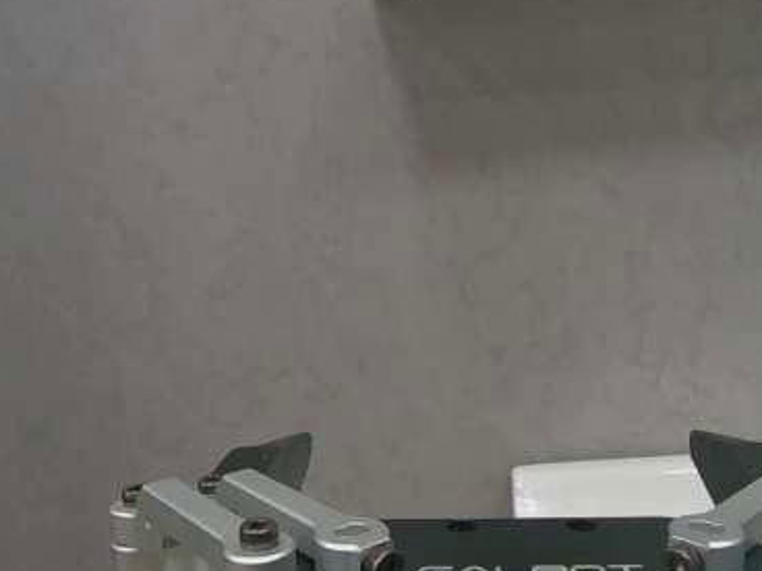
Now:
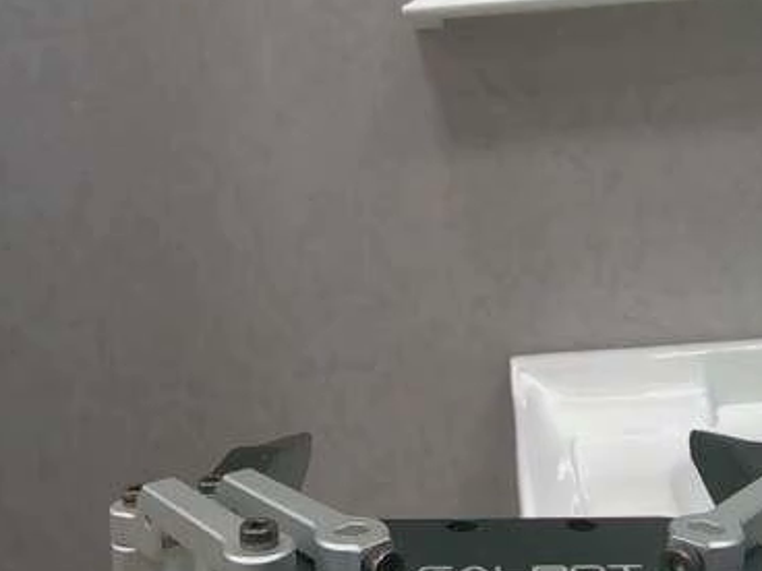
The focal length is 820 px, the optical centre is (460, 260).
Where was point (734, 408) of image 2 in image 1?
out of view
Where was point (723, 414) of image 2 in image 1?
out of view
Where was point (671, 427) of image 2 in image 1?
out of view
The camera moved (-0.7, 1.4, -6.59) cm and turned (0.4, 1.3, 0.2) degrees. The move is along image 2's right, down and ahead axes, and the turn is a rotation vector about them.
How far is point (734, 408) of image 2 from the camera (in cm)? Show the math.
In image 1: out of view, so can't triangulate
Estimated depth: about 21.9 cm
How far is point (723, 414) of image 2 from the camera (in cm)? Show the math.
In image 1: out of view, so can't triangulate
Estimated depth: about 21.8 cm
